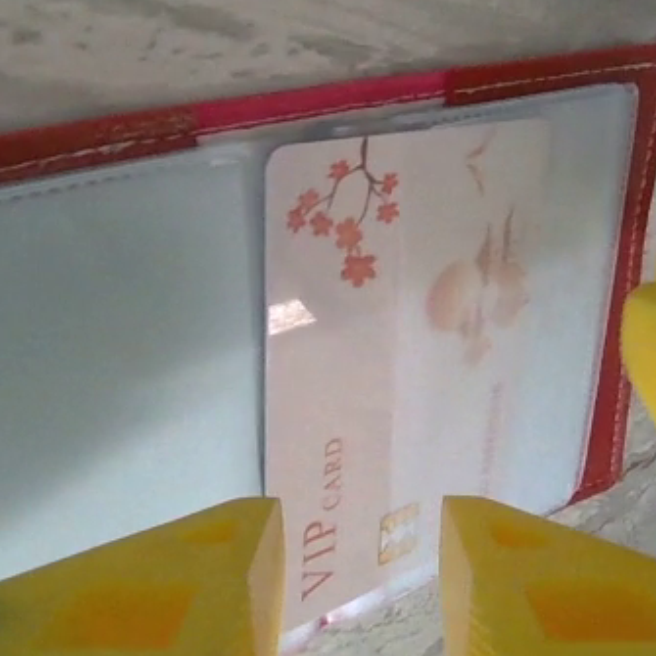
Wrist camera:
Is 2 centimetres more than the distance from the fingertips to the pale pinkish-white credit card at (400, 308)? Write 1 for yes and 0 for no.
0
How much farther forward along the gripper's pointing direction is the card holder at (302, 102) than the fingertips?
3.9 centimetres.
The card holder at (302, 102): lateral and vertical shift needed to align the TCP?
0.9 centimetres left, 4.3 centimetres up.
